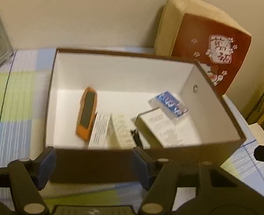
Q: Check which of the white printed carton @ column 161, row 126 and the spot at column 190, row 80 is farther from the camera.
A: The spot at column 190, row 80.
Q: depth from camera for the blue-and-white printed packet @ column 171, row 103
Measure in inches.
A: 18.8 inches.
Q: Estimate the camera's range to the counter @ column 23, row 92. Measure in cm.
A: 42.8 centimetres.
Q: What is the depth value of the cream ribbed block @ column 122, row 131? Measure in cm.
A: 36.9 centimetres.
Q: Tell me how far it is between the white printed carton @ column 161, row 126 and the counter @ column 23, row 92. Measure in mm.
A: 326 millimetres.
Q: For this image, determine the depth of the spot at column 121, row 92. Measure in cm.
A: 51.0 centimetres.
